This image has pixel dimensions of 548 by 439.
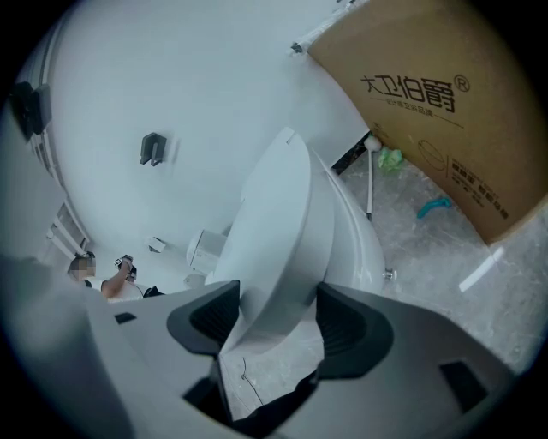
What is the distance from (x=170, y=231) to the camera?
3.397 feet

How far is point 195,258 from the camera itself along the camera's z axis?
0.846 meters

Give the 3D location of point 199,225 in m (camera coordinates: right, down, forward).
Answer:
(-0.679, 0.050, 1.028)

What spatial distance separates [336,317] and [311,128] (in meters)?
0.759

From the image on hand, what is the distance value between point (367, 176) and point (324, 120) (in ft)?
1.272

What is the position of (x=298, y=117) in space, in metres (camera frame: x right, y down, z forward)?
(0.106, -0.505, 0.536)

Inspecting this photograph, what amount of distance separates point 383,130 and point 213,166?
0.927 m

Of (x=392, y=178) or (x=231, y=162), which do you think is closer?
(x=392, y=178)

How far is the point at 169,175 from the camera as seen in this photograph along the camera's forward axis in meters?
0.659

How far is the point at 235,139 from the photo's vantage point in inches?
23.03

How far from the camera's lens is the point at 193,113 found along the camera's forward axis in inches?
17.68

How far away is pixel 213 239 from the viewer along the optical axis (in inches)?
33.28

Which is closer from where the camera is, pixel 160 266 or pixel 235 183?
pixel 235 183

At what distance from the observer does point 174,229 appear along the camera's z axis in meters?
1.024

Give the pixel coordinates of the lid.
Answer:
(274,224)

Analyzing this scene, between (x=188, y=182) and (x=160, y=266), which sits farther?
(x=160, y=266)

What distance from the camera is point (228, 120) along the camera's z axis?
509 mm

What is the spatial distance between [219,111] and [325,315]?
76.1 cm

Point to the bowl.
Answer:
(363, 243)
